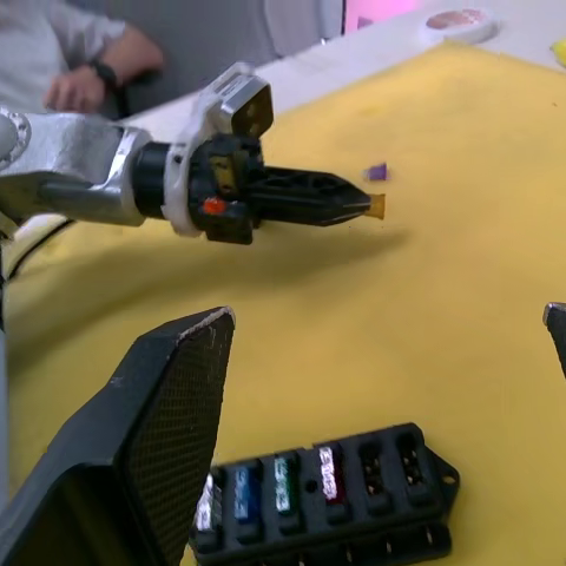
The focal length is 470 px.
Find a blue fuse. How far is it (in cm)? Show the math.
Pixel: (245, 480)
Endpoints: (247, 467), (247, 522)
Size in the image = 522 - 467 = 55 px
Physical size ~ 2.0 cm
Distance from the camera = focal length * physical size / size in the image = 470 * 2.0 / 55 = 17.1 cm
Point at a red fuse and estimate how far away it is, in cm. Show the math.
Pixel: (331, 472)
Endpoints: (329, 447), (335, 504)
Size in the image = sqrt((335 - 329)**2 + (504 - 447)**2) = 57 px
Physical size ~ 2.1 cm
Distance from the camera = focal length * physical size / size in the image = 470 * 2.1 / 57 = 17.3 cm
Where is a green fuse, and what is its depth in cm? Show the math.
Pixel: (282, 466)
Endpoints: (282, 457), (287, 515)
Size in the image = sqrt((287 - 282)**2 + (515 - 457)**2) = 58 px
Physical size ~ 2.2 cm
Distance from the camera = focal length * physical size / size in the image = 470 * 2.2 / 58 = 17.8 cm
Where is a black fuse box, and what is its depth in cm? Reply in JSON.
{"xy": [366, 500], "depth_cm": 17.7}
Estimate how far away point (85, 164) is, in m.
0.275
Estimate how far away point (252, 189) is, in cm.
28.1
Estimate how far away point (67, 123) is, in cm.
27.6
